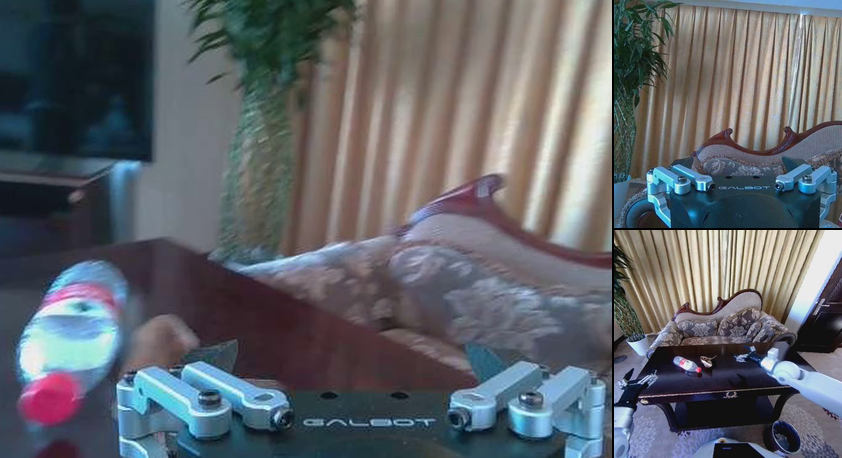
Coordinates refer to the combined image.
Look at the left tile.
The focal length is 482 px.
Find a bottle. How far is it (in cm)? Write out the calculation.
Position in the image: (65, 339)
Endpoints: (31, 319), (111, 369)
Span in the image = √((111 - 31)² + (369 - 319)²) = 94 px
True span ≈ 7.4 cm
Distance from the camera = focal length · true span / span in the image = 482 · 7.4 / 94 = 37.9 cm
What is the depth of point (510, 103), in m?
2.07
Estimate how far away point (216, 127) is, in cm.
287.6
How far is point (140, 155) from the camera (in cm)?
231.3
